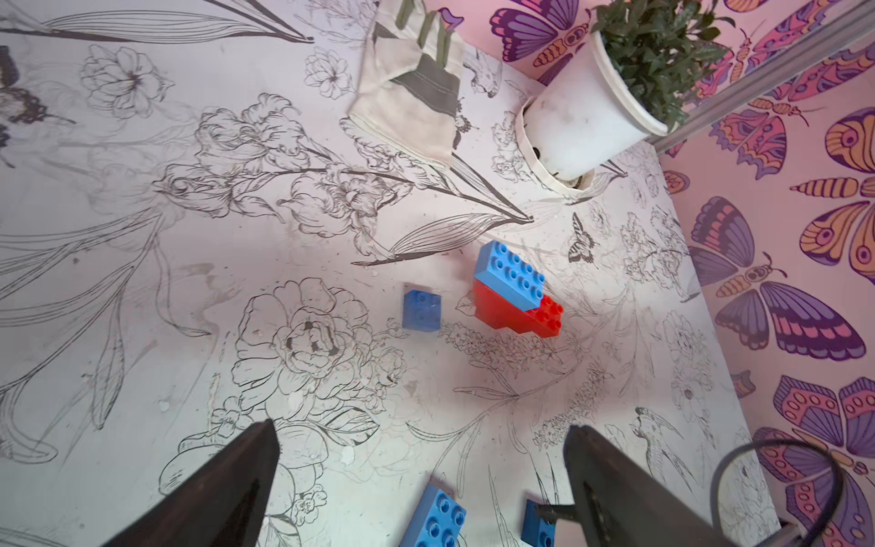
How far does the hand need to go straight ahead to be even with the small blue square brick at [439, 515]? 6.8 centimeters
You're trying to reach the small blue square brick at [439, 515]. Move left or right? right
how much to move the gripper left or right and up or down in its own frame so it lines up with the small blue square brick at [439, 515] 1.2 centimeters right, 17.8 centimeters down
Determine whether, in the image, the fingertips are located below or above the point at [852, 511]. above
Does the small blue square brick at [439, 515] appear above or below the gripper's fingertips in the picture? below
